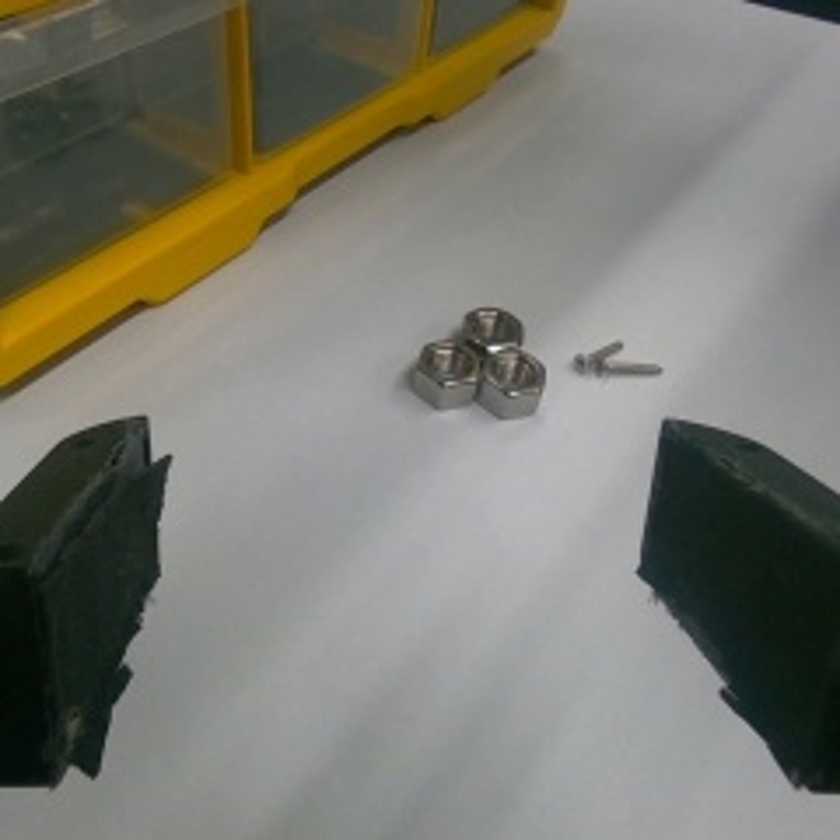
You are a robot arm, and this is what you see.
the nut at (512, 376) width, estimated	1.8 centimeters
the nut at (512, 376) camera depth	25.9 centimeters
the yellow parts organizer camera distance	22.7 centimeters
